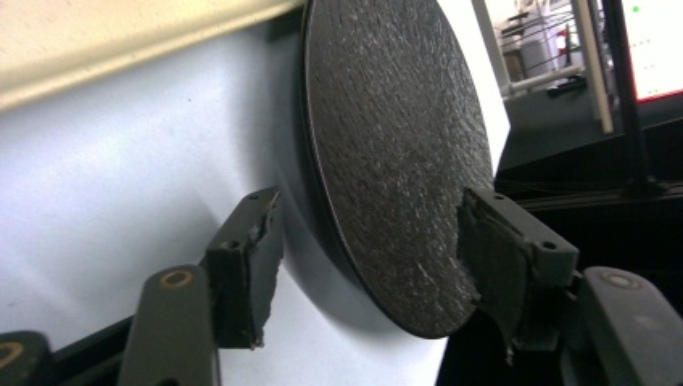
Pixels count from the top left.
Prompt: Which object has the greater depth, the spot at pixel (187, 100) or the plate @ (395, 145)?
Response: The plate @ (395, 145) sits farther back.

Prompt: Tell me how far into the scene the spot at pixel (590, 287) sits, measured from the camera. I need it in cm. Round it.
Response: The depth is 6 cm.

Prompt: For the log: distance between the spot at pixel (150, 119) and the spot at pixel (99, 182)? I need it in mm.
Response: Close to 23 mm.

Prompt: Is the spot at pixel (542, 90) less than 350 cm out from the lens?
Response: yes

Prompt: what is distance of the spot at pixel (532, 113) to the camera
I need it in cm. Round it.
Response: Looks like 165 cm.

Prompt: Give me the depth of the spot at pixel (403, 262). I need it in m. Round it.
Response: 0.18 m, roughly.

